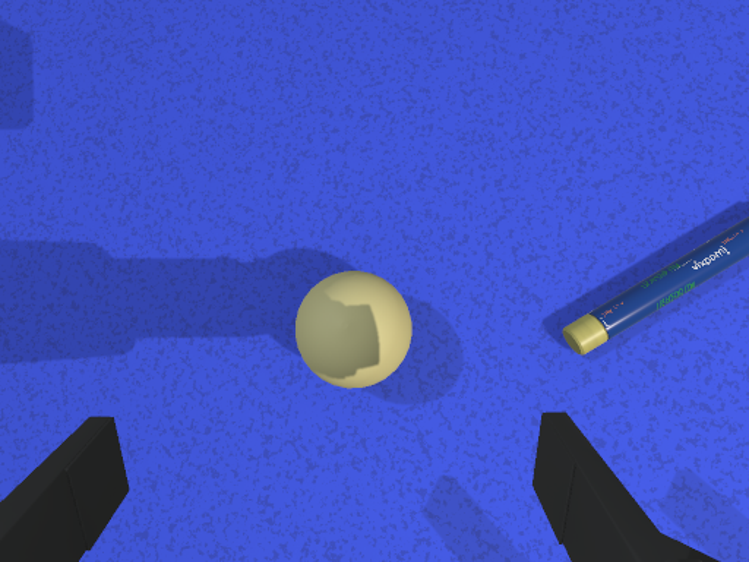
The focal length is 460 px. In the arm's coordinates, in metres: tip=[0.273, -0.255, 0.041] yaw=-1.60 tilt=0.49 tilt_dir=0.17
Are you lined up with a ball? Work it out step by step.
Ball: at (353, 330)
Going straight down, the gripper lands at: (374, 402)
Gap right in the picture ≈ -0.003 m
Gap up in the picture ≈ 0.035 m
Picture right, in the arm's axes = (cos(yaw), sin(yaw)) = (cos(-1.60), sin(-1.60)) = (-0.029, -1.000)
Picture up, in the arm's axes = (-sin(yaw), cos(yaw)) = (1.000, -0.029)
Move = gap right × picture right + gap up × picture up = -0.003 × (-0.029, -1.000) + 0.035 × (1.000, -0.029) = (0.035, 0.002) m
Target = tip + move = (0.273, -0.255) + (0.035, 0.002) = (0.308, -0.253) m
Distance to move = √(0.035² + 0.002²) = 0.035 m
Lined up (within 0.02 m)? 0.035 ≥ 0.02, so no
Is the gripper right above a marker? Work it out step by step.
Marker: at (659, 289)
Going straight down, the gripper lands at: (374, 402)
Gap right in the picture ≈ 0.137 m
Gap up in the picture ≈ 0.054 m
Picture right, in the arm's axes = (cos(yaw), sin(yaw)) = (cos(-1.60), sin(-1.60)) = (-0.029, -1.000)
Picture up, in the arm's axes = (-sin(yaw), cos(yaw)) = (1.000, -0.029)
Move = gap right × picture right + gap up × picture up = 0.137 × (-0.029, -1.000) + 0.054 × (1.000, -0.029) = (0.050, -0.139) m
Target = tip + move = (0.273, -0.255) + (0.050, -0.139) = (0.323, -0.394) m
Distance to move = √(0.050² + (-0.139)²) = 0.148 m
Lined up (within 0.02 m)? 0.148 ≥ 0.02, so no
